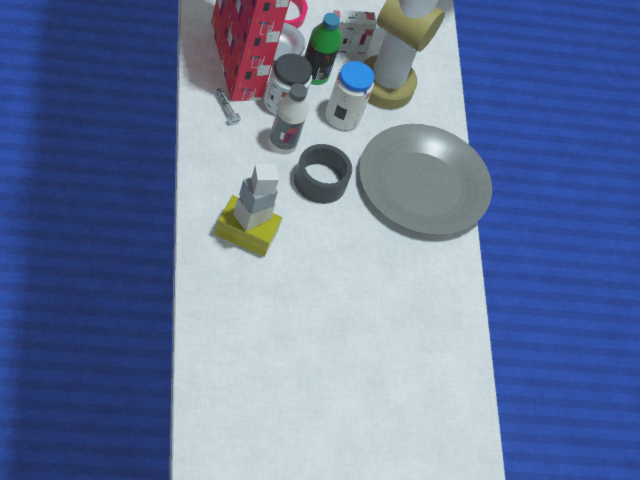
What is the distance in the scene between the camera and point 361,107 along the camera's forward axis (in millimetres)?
2895

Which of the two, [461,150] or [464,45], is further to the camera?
[464,45]

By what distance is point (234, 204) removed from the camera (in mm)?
2746

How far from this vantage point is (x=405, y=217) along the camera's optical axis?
284.6 cm

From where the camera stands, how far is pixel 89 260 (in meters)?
3.743

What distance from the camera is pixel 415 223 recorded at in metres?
2.840

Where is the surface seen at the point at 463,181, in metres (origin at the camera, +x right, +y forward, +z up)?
(0.258, 2.927, 0.105)

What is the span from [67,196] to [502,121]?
1166mm

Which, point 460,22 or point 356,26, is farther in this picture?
point 460,22

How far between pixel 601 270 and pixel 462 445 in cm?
151.0

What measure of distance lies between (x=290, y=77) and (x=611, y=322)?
142.1 cm

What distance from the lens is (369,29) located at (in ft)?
9.851

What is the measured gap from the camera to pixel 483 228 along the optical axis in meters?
4.034

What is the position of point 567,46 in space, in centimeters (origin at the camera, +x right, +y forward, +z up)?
(67.6, 445.1, 52.8)

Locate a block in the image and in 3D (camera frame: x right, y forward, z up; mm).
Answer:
[250,237], at (-116, 2724, 4)

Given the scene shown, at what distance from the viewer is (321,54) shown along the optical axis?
292.2 centimetres

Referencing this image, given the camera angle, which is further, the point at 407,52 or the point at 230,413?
the point at 407,52

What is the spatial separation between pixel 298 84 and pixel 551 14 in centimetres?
188.5
